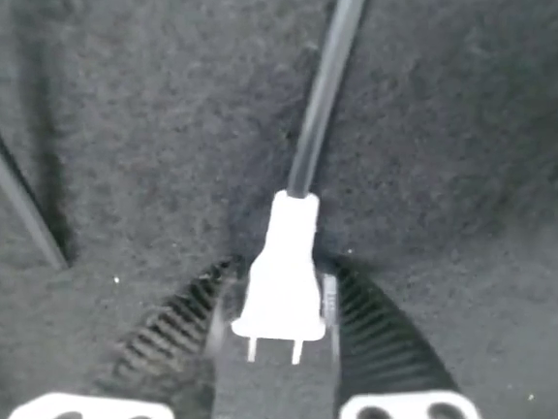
### Please report the distance between the lens and the surface at (388, 16). Measure in m. Round it.
I'd estimate 0.08 m.

### Distance, the surface at (139, 106) to the held plug at pixel (281, 300)? Measure in m. Round it.
I'd say 0.05 m.

### depth of the held plug at pixel (281, 300)
Measure in m. Round it.
That's 0.11 m.

### At what distance from the camera does the surface at (139, 106) appear? Measure in m. Round it.
Close to 0.09 m.

### Tell me the distance from the viewpoint to the surface at (64, 130). Measure in m. Round it.
Depth: 0.09 m.

### is the surface at (375, 360) further away than 0.2 m from cam
Write 1 for yes and 0 for no.
0

